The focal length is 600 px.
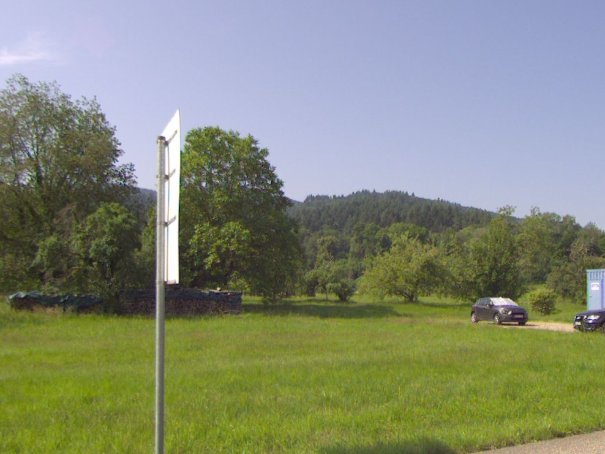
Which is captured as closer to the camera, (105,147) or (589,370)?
(589,370)

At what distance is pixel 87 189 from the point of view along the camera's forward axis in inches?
1578

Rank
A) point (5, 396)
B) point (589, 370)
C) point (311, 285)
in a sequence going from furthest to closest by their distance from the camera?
point (311, 285) → point (589, 370) → point (5, 396)

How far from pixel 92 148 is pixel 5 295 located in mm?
11673

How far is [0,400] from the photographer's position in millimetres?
8820

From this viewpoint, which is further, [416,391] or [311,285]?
[311,285]

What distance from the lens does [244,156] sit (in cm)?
4283

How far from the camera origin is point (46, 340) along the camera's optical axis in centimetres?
1911

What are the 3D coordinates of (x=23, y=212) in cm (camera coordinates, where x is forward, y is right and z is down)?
(4035, -1823, -86)

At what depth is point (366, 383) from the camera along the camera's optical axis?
408 inches

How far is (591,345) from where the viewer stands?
54.6ft

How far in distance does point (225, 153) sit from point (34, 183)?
1351 cm

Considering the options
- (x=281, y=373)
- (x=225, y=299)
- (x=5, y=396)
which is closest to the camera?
(x=5, y=396)

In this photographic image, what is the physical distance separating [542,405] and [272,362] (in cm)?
577

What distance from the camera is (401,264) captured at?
157 ft

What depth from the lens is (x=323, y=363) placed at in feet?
42.6

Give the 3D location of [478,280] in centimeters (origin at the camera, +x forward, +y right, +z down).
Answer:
(5551, 1646, 481)

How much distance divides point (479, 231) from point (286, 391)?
51410 mm

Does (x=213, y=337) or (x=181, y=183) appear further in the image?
(x=181, y=183)

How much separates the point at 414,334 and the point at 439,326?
4468 millimetres

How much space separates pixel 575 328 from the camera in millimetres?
22285

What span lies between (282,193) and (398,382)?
34.9 meters

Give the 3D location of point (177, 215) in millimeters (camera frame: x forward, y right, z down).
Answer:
(43501, -8877, -742)
